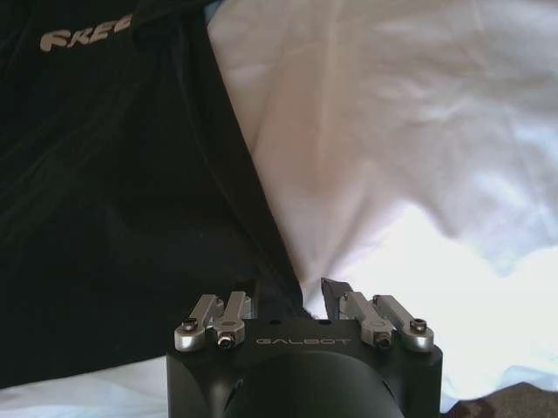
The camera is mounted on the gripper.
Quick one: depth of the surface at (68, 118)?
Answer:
362 millimetres
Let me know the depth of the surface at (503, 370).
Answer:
265 millimetres
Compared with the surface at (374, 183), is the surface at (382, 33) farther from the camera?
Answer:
yes
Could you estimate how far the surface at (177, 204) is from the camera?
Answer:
288 millimetres
